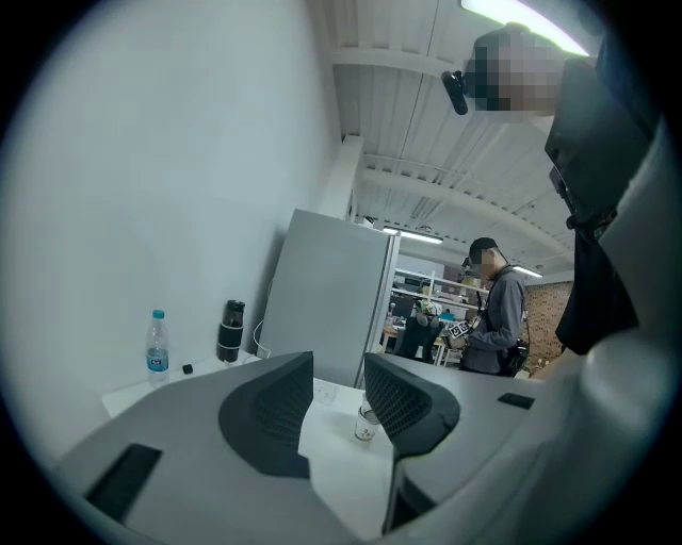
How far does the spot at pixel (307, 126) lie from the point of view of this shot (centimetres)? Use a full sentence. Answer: From the look of it, the spot at pixel (307, 126) is 81cm from the camera.
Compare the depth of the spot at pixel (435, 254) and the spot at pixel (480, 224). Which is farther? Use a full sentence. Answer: Seen from the camera, of the spot at pixel (435, 254) and the spot at pixel (480, 224) the further one is the spot at pixel (435, 254).
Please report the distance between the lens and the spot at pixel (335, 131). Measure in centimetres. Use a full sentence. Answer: The distance from the camera to the spot at pixel (335, 131) is 129cm.
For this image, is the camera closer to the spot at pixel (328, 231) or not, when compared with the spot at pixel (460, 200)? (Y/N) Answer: Y
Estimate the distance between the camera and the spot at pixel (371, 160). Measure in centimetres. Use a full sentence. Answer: In this image, the depth of the spot at pixel (371, 160) is roughly 196cm.
